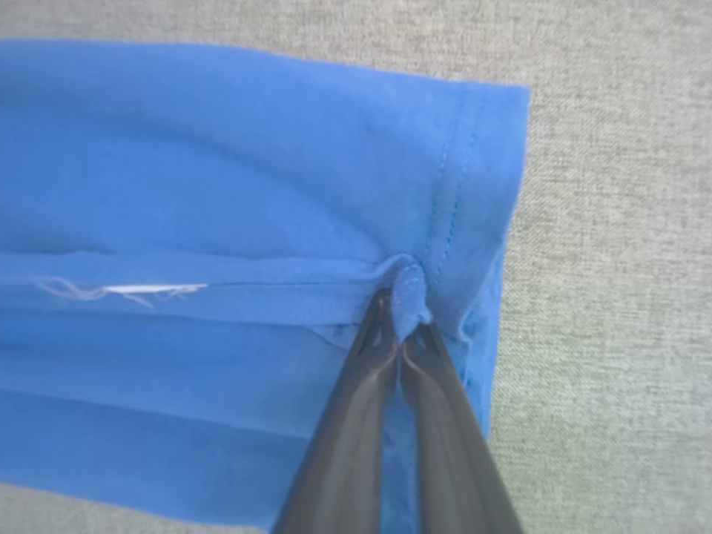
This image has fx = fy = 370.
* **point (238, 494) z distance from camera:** 10.5 centimetres
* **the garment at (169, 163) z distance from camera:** 10.4 centimetres
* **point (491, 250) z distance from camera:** 8.7 centimetres
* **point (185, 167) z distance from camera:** 10.3 centimetres
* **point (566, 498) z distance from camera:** 9.8 centimetres
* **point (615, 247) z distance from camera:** 9.5 centimetres
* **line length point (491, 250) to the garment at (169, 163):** 8.9 centimetres
